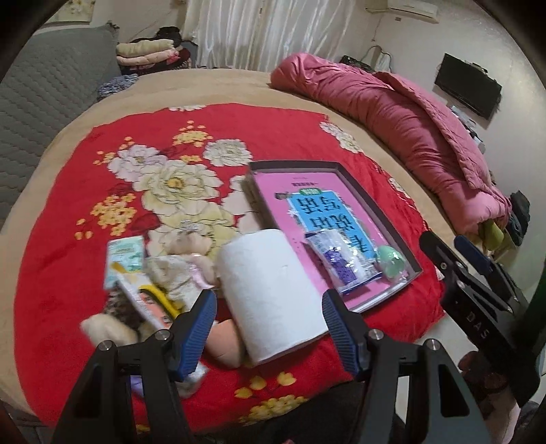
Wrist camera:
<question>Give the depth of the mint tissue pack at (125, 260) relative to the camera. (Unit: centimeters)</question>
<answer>Roughly 21.1 centimeters.</answer>
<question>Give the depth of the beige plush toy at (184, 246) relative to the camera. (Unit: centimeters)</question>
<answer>Roughly 23.9 centimeters.</answer>
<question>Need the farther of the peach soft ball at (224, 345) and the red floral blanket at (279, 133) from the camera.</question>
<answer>The red floral blanket.</answer>
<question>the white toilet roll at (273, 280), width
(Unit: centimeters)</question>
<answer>Roughly 8.3 centimeters.</answer>
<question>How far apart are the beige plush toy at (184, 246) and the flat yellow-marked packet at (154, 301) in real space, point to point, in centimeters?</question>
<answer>Roughly 8.6 centimeters.</answer>
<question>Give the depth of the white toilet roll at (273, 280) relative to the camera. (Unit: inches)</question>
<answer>Roughly 7.4 inches.</answer>
